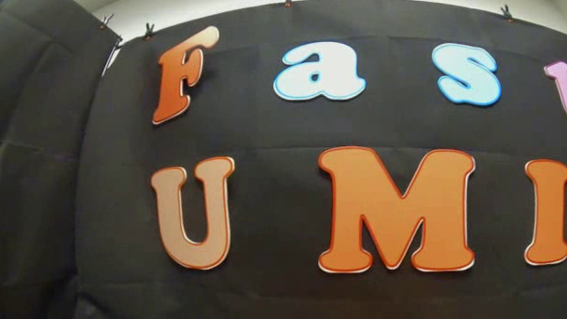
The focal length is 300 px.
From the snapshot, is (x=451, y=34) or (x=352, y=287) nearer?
(x=352, y=287)

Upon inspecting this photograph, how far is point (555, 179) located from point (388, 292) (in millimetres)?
602

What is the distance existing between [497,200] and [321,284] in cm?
49.9

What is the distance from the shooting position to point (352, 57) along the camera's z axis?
2.655ft

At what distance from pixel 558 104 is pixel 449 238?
66.3 centimetres

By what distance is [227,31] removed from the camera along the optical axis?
939 mm

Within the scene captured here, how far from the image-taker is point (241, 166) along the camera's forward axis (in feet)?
2.46

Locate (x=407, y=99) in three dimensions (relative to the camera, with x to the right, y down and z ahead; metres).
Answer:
(0.314, -0.196, 0.734)

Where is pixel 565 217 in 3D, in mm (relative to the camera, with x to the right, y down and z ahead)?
(765, 115, 532)

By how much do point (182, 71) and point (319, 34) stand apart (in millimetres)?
441

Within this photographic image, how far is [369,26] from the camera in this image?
0.84 m

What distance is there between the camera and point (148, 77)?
3.090ft

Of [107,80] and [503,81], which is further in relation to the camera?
[107,80]

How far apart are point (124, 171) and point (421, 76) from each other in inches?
35.59

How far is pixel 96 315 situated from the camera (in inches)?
25.72

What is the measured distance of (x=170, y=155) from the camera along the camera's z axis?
0.81 meters

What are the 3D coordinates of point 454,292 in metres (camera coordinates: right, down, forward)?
(0.400, 0.333, 0.544)

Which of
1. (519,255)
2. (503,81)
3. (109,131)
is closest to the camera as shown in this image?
(519,255)

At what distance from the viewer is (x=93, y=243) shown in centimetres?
75.5

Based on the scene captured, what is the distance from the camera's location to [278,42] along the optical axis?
87.5 cm

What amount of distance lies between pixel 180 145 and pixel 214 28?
516 mm

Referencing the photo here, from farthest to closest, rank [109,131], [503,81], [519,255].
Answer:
[109,131], [503,81], [519,255]

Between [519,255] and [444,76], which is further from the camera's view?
[444,76]
